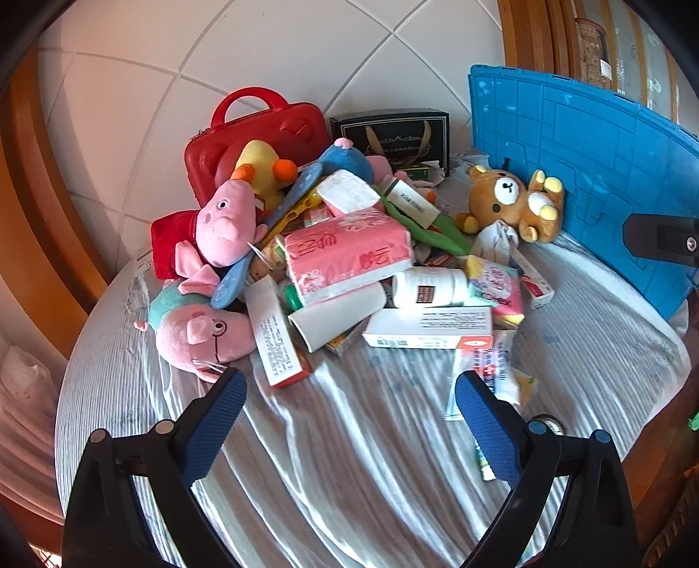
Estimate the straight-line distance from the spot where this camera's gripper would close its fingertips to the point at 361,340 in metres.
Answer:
0.177

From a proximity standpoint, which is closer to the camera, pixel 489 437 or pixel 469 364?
pixel 489 437

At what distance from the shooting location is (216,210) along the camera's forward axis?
0.299m

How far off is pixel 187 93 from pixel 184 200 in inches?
12.12

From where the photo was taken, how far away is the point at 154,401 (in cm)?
27.0

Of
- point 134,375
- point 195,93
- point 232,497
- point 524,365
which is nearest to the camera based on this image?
point 232,497

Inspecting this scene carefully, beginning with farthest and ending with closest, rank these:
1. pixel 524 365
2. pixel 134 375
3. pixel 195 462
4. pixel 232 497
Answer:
pixel 134 375
pixel 524 365
pixel 232 497
pixel 195 462

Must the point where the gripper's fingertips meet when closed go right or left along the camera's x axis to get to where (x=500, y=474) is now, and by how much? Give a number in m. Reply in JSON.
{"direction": "right", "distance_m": 0.049}

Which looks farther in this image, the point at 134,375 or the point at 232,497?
the point at 134,375

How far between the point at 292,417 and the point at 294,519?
103 millimetres

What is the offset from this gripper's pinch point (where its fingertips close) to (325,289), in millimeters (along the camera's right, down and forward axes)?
(-20, -41, 120)

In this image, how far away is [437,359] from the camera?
0.271 metres

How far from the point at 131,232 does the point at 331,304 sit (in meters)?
0.740

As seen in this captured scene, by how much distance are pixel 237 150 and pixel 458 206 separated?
43.7 centimetres

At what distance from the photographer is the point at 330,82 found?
21.73 inches

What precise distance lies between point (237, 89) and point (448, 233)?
2.014ft

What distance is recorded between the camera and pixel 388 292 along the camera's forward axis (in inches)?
11.48

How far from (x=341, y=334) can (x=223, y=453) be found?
18.3 cm

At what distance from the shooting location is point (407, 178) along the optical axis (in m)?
0.494

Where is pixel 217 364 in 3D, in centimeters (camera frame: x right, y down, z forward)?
(-14.6, 7.7, 27.0)

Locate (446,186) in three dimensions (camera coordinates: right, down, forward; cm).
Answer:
(23.3, -25.6, 56.6)

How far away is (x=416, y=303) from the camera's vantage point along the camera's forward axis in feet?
0.900

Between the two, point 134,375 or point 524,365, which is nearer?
point 524,365

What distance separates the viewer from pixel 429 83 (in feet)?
2.020

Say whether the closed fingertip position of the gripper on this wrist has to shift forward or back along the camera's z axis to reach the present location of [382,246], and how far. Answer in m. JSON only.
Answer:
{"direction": "forward", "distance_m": 0.113}

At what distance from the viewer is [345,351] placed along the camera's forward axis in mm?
298

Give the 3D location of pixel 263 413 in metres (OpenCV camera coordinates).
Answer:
(-0.085, 0.120, 0.244)
